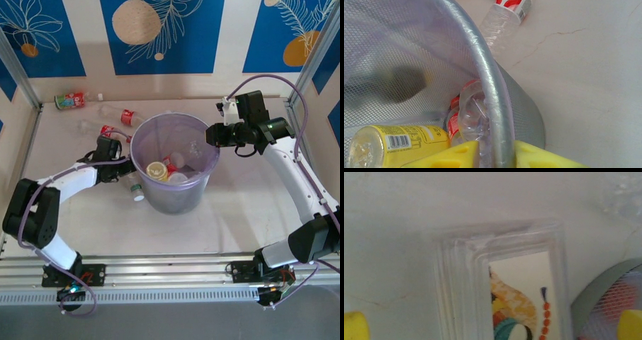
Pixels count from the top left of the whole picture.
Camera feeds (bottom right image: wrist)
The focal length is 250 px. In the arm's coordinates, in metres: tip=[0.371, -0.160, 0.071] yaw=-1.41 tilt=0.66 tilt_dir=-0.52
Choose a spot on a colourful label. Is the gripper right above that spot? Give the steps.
Colourful label: pixel (503, 295)
Where the gripper would land: (492, 324)
Offset right in the picture: about 0.001 m
Offset up in the picture: about 0.012 m
Picture right, in the arm's axes = (cos(yaw), sin(yaw)) = (cos(-1.41), sin(-1.41)) = (0.160, -0.987)
Picture up, in the arm's axes = (-sin(yaw), cos(yaw)) = (0.987, 0.160)
Move = offset right * picture right + offset up * picture up = 0.001 * (0.160, -0.987) + 0.012 * (0.987, 0.160) = (0.012, 0.001) m
Goal = tip + move = (0.371, -0.160) + (0.012, 0.001) = (0.383, -0.159) m
Length of the move = sqrt(0.012^2 + 0.001^2) = 0.012 m
Lined up (within 0.02 m)? 0.012 < 0.02, so yes
